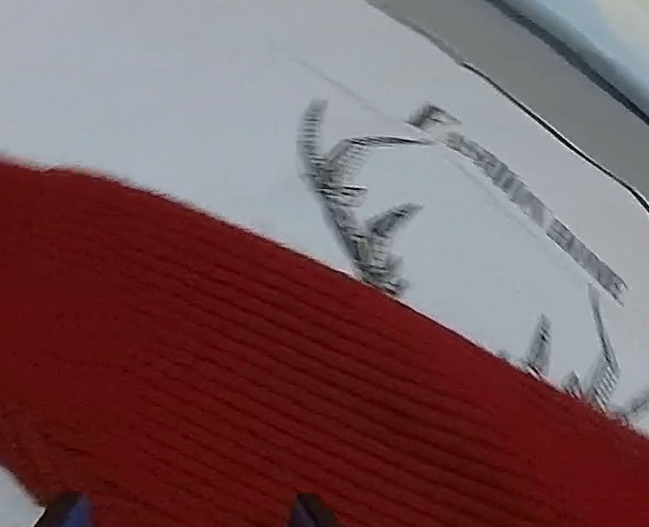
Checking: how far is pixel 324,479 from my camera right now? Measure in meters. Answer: Roughly 0.199 m
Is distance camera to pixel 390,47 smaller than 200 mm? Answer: No
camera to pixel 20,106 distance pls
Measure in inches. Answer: Roughly 9.7 in
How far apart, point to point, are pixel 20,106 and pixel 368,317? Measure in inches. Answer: Roughly 5.8 in
